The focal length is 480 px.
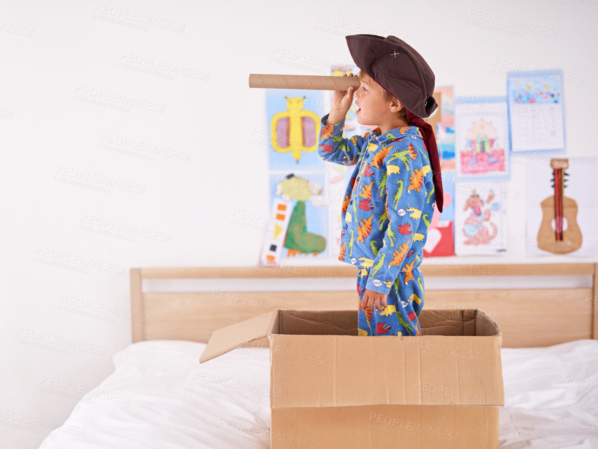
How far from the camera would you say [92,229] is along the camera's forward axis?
6.61ft

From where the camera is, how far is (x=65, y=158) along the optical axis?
199cm

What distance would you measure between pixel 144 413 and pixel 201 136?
3.76 ft

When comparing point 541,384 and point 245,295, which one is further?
point 245,295

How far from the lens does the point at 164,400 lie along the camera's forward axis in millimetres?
1380

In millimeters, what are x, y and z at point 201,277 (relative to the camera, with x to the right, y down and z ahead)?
(-403, 221, 1979)

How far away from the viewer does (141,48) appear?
198 centimetres

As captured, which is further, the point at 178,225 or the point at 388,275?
the point at 178,225

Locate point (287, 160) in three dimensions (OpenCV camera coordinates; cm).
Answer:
(-5, -27, 202)

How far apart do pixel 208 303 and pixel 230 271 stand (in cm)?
16

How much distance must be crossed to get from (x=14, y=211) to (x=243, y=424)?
1.38 meters

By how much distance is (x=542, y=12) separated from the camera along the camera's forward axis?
202 cm

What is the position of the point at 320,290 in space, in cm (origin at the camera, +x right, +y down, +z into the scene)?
(9, 28, 202)

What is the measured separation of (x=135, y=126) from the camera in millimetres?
2003

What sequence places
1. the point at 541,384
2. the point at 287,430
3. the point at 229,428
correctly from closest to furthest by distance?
the point at 287,430
the point at 229,428
the point at 541,384

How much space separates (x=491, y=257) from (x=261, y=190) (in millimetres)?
1018

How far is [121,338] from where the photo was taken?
206cm

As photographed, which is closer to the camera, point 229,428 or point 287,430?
point 287,430

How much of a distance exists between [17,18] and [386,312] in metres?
1.92

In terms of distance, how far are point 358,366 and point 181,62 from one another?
1.54 metres

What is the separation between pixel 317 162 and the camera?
2023mm

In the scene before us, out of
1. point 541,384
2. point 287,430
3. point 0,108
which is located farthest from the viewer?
point 0,108

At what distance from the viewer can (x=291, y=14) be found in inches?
78.4
